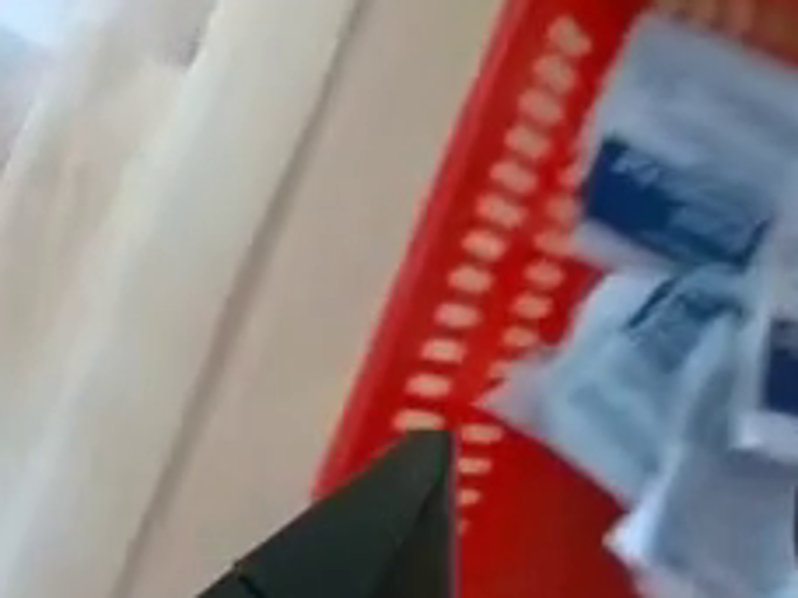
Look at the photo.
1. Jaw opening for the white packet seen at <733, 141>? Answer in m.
0.042m
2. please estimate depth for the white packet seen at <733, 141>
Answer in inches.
8.6in
